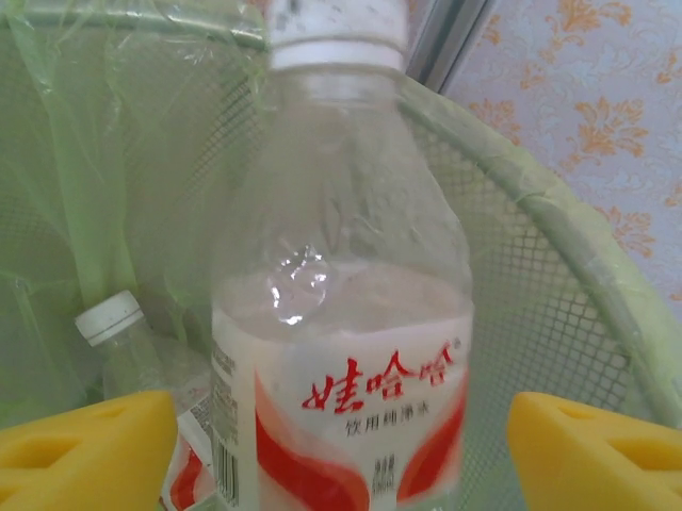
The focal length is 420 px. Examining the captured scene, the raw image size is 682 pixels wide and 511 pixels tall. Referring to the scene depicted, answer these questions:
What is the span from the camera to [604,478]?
62 mm

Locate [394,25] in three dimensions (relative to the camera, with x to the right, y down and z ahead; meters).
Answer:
(0.015, -0.057, 0.103)

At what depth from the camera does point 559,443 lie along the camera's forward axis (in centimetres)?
7.3

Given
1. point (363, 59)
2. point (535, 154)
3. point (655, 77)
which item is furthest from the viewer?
point (535, 154)

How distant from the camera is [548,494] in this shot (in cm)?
7.7

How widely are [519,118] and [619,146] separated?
0.082 m

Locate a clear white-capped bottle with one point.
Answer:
[341, 319]

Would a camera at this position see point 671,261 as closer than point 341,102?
No

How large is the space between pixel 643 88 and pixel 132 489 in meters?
0.363

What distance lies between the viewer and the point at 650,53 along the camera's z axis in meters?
0.272

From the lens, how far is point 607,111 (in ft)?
1.018

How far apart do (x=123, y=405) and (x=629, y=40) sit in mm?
352

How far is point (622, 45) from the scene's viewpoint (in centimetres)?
28.0

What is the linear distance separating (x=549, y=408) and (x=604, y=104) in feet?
1.029

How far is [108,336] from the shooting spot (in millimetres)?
205

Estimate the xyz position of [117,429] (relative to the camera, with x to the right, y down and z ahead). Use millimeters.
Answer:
(-38, 30, 73)

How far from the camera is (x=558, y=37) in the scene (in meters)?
0.305

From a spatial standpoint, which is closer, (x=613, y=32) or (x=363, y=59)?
(x=363, y=59)
